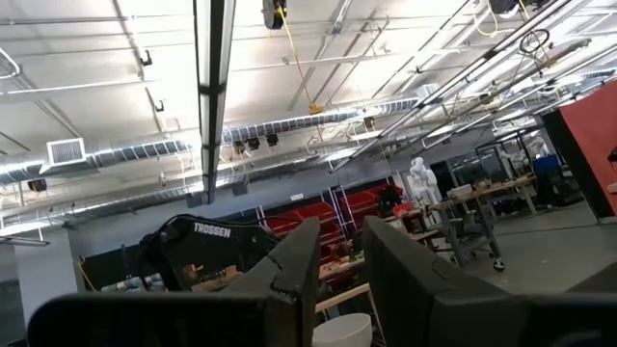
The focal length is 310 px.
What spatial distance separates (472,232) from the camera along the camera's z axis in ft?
14.411

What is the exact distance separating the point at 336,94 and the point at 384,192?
5.637 feet

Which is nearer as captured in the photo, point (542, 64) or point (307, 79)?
point (307, 79)

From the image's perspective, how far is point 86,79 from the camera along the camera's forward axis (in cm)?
280.4

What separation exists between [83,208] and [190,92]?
8.296 ft

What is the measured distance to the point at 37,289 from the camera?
4.470 metres

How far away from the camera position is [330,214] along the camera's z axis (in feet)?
16.103

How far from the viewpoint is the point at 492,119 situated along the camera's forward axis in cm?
539.8

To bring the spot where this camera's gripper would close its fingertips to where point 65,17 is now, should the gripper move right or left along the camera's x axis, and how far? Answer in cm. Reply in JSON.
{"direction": "left", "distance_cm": 178.0}

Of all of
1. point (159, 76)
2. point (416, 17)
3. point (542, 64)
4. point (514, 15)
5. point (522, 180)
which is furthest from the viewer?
point (522, 180)

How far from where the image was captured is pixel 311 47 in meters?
3.296

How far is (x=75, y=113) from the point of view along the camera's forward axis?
315.6 cm

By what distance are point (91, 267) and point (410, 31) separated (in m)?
4.847

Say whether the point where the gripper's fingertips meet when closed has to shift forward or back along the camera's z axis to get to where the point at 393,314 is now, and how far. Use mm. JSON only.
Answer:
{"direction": "back", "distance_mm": 31}

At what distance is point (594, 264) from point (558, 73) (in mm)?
3374

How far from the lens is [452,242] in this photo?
142.07 inches

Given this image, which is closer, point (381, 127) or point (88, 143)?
point (88, 143)

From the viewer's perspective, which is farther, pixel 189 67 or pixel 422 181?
pixel 422 181

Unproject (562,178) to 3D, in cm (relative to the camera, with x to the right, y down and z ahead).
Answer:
(452.0, 6.6, 551.1)

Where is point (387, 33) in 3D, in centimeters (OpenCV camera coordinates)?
(85.4, -157.7, 344.0)

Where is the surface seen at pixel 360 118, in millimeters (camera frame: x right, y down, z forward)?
(713, -815, 4450)

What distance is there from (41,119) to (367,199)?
13.999 feet

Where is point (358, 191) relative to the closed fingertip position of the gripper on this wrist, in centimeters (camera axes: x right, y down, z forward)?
(79.0, 25.3, 509.4)

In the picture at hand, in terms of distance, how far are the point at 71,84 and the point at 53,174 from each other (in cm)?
127.7

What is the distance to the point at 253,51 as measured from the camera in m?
3.065

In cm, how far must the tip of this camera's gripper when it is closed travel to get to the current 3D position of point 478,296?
5.9

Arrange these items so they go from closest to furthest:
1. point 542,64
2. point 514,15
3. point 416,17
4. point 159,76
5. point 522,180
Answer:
1. point 159,76
2. point 416,17
3. point 514,15
4. point 542,64
5. point 522,180
